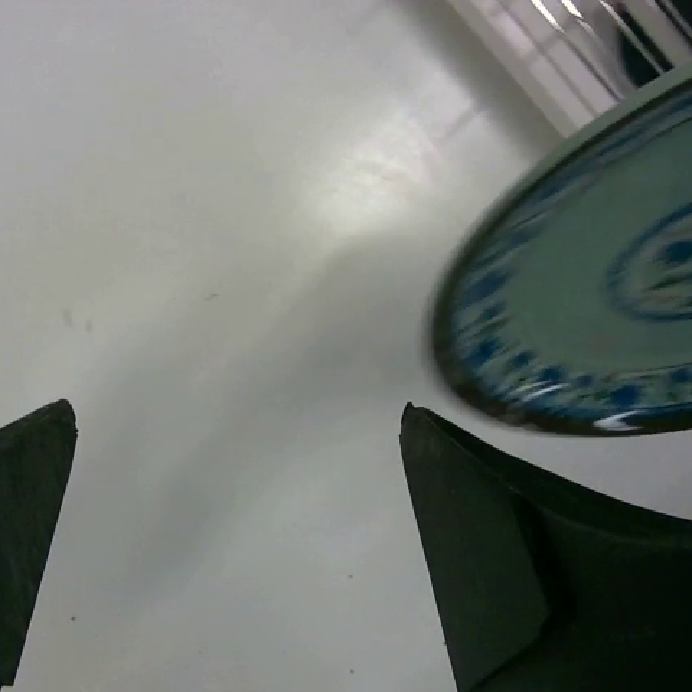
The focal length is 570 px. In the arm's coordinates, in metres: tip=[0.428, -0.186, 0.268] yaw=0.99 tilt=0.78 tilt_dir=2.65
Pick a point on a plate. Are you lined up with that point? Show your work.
Plate: at (617, 303)
Going straight down, the gripper lands at: (284, 337)
Offset right in the image ≈ 0.106 m
Offset up in the image ≈ 0.029 m
Image right, in the arm's axes = (cos(yaw), sin(yaw)) = (cos(0.99), sin(0.99)) = (0.549, 0.836)
Image up, in the arm's axes = (-sin(yaw), cos(yaw)) = (-0.836, 0.549)
Move = offset right × image right + offset up × image up = 0.106 × (0.549, 0.836) + 0.029 × (-0.836, 0.549) = (0.034, 0.105) m
Goal = tip + move = (0.428, -0.186) + (0.034, 0.105) = (0.462, -0.081) m
Length of the move = √(0.034² + 0.105²) = 0.110 m
Lined up (within 0.02 m)? 0.110 ≥ 0.02, so no
